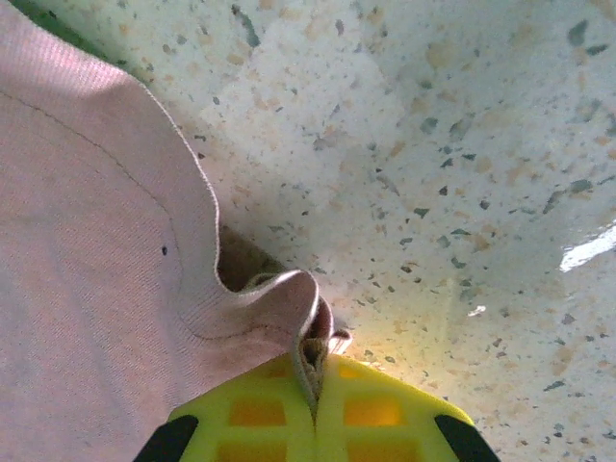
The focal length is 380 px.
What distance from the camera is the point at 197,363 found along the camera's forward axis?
9.6 centimetres

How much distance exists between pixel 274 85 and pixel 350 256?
3.9cm

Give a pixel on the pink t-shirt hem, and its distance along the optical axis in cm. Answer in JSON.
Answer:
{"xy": [279, 309], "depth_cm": 8.1}

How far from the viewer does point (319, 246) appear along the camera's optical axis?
0.278 ft

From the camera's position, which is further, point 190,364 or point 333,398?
point 190,364

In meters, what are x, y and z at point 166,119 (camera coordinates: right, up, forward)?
(-0.030, 0.024, 0.078)

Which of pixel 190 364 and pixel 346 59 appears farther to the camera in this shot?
pixel 190 364

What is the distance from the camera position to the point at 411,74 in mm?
65

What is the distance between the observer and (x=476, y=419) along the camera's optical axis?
0.305ft

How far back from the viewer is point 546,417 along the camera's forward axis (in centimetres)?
8.7

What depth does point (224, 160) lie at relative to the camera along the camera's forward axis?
0.08m

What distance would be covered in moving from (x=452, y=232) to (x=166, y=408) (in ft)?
0.32

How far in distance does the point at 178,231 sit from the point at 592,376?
0.09 m

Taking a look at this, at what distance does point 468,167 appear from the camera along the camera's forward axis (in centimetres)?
6.8

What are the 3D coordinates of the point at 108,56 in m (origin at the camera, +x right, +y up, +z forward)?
(-0.043, 0.038, 0.079)

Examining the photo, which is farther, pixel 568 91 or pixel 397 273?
pixel 397 273

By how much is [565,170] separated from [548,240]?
13 mm

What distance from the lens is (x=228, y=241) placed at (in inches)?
3.59
